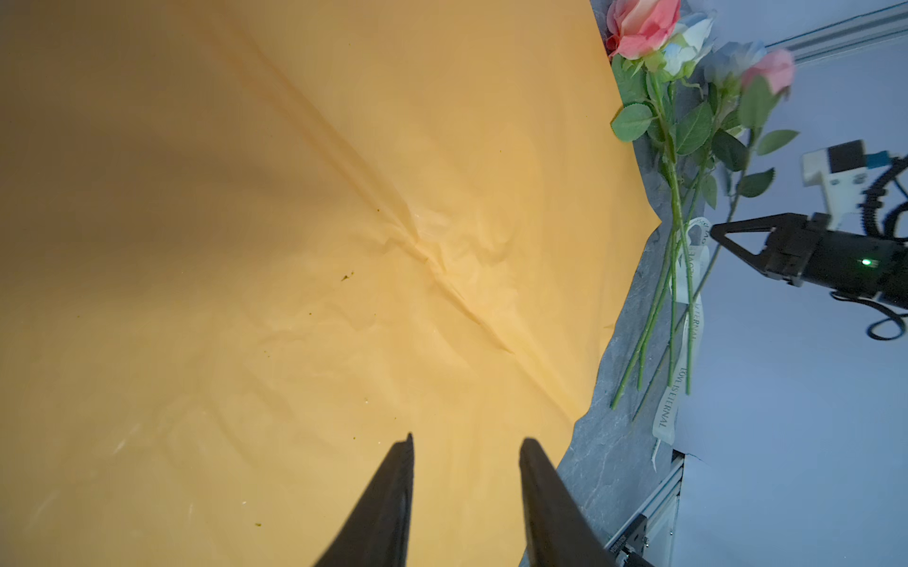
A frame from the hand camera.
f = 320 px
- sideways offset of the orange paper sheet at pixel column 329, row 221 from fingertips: left by 6.3 cm
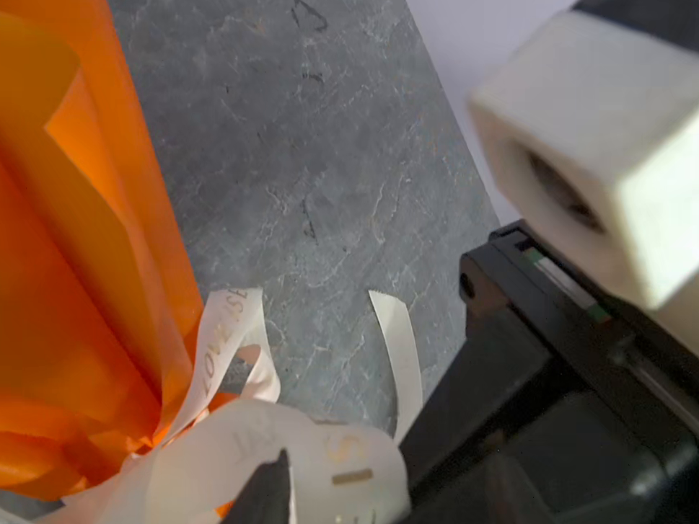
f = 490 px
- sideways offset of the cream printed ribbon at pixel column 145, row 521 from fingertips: left by 6.5 cm
